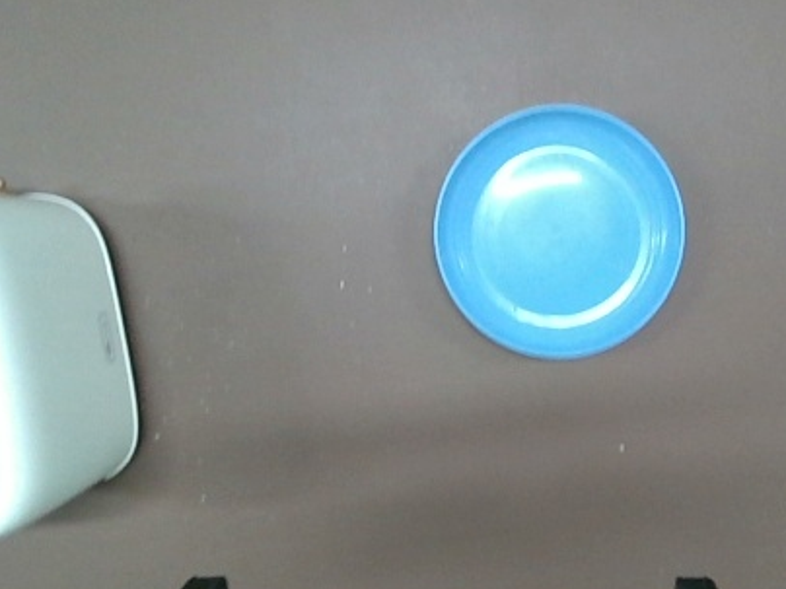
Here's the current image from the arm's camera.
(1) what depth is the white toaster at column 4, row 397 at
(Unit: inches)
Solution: 17.8 in.
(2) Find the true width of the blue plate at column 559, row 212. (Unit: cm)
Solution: 19.8 cm.
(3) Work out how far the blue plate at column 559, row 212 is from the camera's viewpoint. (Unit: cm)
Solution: 60.6 cm.
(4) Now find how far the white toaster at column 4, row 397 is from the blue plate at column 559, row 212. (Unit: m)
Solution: 0.401 m.
